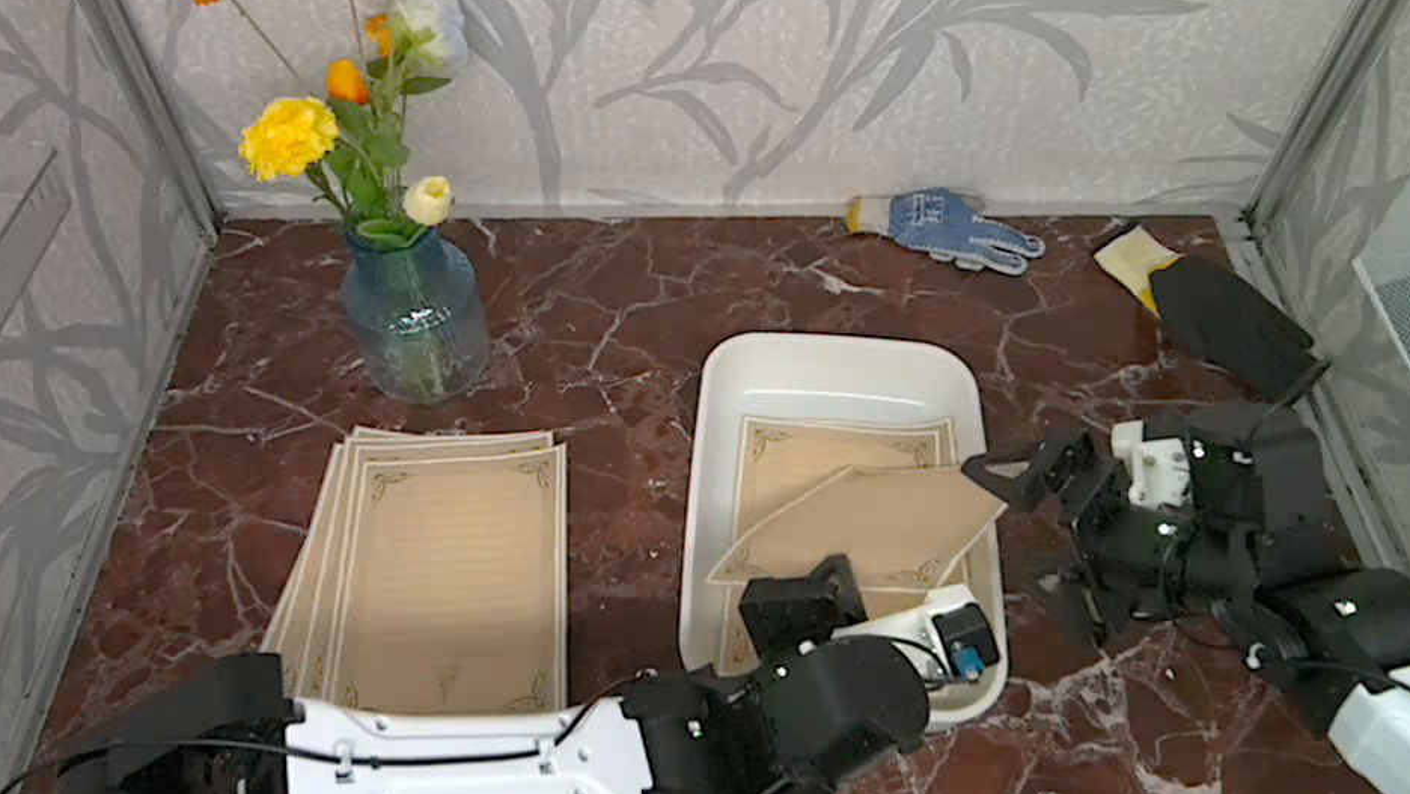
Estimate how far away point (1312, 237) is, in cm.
119.9
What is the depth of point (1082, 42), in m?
1.116
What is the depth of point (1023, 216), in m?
1.235
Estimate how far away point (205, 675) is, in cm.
45.7
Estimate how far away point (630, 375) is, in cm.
110.0
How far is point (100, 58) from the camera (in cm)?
106.2
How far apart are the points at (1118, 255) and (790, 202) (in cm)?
36.1
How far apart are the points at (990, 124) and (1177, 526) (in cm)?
62.6
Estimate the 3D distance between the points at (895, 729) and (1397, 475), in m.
0.781
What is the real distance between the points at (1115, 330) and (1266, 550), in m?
0.579
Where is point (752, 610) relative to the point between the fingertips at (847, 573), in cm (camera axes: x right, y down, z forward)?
-7.2, 0.3, -8.8
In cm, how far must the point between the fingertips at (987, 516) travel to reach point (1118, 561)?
11.6
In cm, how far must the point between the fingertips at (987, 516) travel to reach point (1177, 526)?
14.5
